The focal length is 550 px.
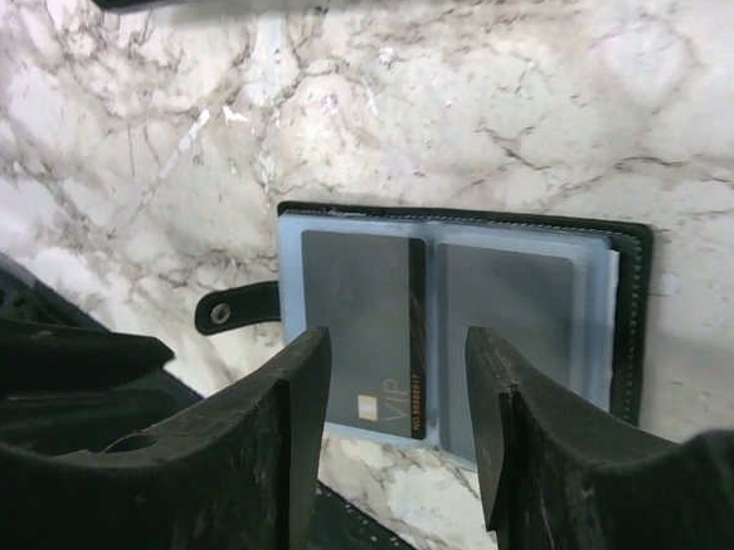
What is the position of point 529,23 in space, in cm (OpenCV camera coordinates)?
(5.2, -8.1, 17.0)

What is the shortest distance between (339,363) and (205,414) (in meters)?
0.148

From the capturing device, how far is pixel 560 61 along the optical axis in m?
0.166

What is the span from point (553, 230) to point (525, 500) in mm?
113

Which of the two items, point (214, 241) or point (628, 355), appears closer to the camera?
point (628, 355)

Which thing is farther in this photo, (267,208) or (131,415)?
(267,208)

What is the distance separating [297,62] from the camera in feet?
0.780

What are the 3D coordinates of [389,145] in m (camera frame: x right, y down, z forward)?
(0.009, -0.051, 0.216)

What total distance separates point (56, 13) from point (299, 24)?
216 millimetres

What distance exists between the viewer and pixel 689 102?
0.475 feet

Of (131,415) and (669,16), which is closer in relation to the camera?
(669,16)

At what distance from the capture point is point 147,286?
365 millimetres

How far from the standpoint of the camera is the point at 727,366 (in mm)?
153

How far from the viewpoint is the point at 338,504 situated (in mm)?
291

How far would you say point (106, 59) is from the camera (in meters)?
0.334

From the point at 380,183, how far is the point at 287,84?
2.56 inches

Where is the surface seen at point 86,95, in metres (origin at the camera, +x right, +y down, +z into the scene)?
(-0.175, -0.113, 0.359)

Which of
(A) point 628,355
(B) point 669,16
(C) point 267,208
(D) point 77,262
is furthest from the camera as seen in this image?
(D) point 77,262

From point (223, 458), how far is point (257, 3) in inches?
8.95

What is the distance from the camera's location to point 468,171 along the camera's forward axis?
0.196 meters

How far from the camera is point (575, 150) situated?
16.9 centimetres

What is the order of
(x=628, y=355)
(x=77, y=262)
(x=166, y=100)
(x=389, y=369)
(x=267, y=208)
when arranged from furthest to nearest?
(x=77, y=262)
(x=166, y=100)
(x=267, y=208)
(x=389, y=369)
(x=628, y=355)

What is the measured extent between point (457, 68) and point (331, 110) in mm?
62
